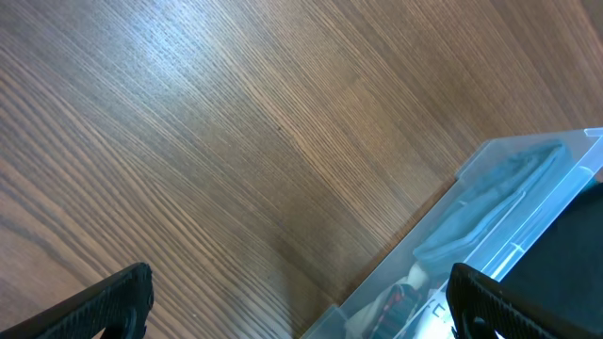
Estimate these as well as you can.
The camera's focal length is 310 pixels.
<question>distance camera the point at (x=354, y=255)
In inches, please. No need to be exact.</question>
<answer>13 inches</answer>
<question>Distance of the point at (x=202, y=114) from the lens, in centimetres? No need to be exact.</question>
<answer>29 centimetres</answer>
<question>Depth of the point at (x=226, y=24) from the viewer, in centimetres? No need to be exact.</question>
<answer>29 centimetres</answer>
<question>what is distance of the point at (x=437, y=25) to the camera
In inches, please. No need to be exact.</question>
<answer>13 inches</answer>
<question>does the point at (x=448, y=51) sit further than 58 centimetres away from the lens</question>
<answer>no</answer>
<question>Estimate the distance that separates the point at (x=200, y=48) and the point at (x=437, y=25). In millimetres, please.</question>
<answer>254 millimetres</answer>
